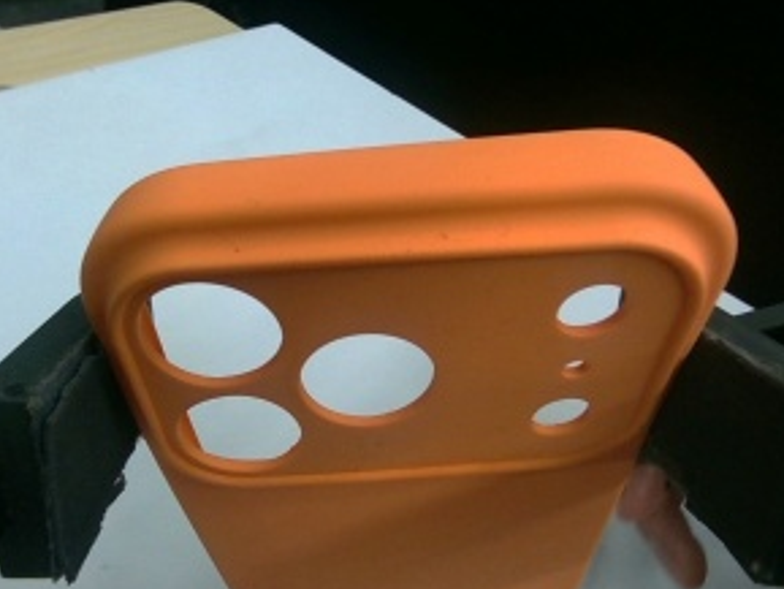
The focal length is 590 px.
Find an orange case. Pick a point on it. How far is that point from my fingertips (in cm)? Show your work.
Where the fingertips would meet: at (384, 308), depth ≈ 11.2 cm
Orange case: at (429, 242), depth ≈ 6.0 cm
Forward = object depth − fingertip depth = 6.0 − 11.2 = -5.2 cm
Right of the fingertips ≈ 0.0 cm
Down from the fingertips ≈ -1.0 cm
Distance = √(forward² + right² + down²) = √((-5.2)² + 0.0² + (-1.0)²) = 5.3 cm
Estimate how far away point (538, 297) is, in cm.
6.4
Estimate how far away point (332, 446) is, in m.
0.08
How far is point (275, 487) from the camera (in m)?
0.09
